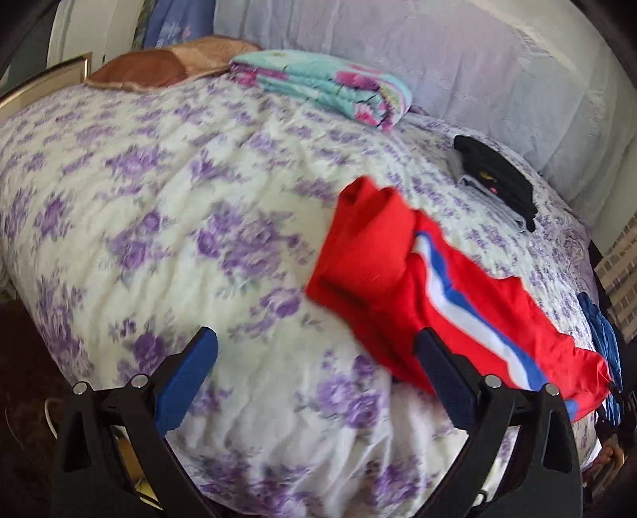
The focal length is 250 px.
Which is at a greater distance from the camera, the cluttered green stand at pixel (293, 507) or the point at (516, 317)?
This photo doesn't show any cluttered green stand.
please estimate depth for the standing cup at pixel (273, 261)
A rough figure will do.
No standing cup in view, so I can't say.
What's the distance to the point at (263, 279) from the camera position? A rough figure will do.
138mm
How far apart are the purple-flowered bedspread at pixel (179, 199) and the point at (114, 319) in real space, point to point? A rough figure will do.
97mm
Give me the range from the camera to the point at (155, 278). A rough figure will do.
113mm
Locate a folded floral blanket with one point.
(327, 88)
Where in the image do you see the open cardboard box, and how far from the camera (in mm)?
This image doesn't seem to have an open cardboard box in it.
